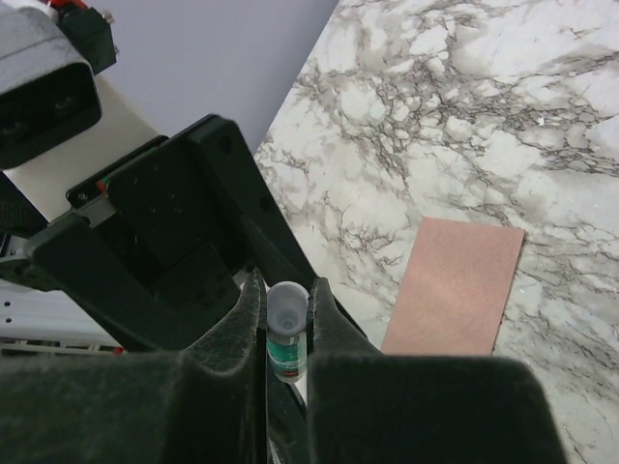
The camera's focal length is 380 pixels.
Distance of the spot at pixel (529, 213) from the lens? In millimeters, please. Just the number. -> 334
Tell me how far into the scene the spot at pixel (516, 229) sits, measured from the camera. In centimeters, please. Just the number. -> 34
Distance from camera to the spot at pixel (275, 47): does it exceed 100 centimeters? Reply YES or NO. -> NO
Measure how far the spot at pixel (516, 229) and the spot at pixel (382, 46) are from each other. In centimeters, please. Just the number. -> 35
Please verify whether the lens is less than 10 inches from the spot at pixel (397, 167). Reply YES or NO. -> NO
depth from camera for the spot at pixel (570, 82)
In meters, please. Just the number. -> 0.34
